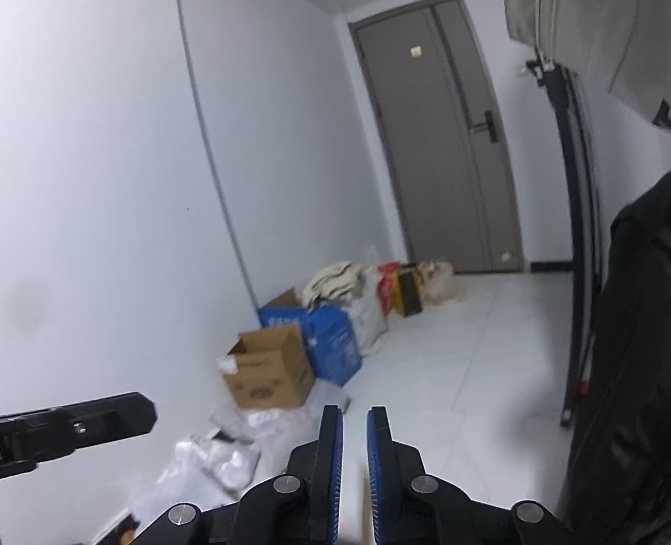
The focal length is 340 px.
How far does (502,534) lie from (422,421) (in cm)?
108.6

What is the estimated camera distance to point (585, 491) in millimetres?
246

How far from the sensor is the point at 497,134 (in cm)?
191.0

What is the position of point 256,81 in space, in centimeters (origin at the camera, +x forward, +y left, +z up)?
(145.0, 38.6, 94.4)

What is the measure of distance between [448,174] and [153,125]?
1.833m

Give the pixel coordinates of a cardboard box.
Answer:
(269,367)

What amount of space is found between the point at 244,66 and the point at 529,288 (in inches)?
77.46

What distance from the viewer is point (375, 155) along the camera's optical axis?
2.360 metres

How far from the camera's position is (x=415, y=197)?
7.818 ft

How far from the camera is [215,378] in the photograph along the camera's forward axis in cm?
114.7

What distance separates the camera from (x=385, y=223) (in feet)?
8.097

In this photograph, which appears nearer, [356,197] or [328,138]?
[328,138]

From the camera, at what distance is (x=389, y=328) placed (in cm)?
176.5

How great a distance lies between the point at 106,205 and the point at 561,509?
1.492 meters

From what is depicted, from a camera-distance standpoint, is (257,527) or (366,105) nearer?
(257,527)

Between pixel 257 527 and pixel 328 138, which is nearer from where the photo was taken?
pixel 257 527

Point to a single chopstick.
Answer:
(365, 541)

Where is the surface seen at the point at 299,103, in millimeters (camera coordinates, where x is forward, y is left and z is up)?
(1719, 203, 941)

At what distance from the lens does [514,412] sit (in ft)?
3.036
